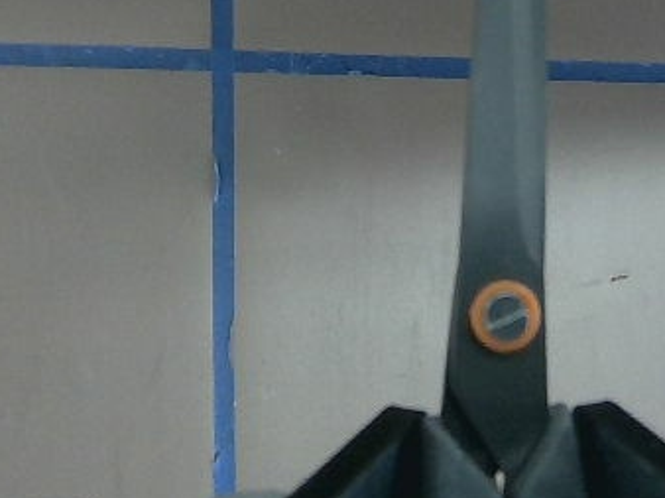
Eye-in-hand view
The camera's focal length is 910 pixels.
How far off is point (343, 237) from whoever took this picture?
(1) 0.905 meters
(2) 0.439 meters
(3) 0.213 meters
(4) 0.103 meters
2
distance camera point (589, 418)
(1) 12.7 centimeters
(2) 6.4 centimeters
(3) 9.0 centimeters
1
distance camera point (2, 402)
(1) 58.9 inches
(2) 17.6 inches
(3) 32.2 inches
2
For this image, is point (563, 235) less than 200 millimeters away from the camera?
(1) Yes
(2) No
2
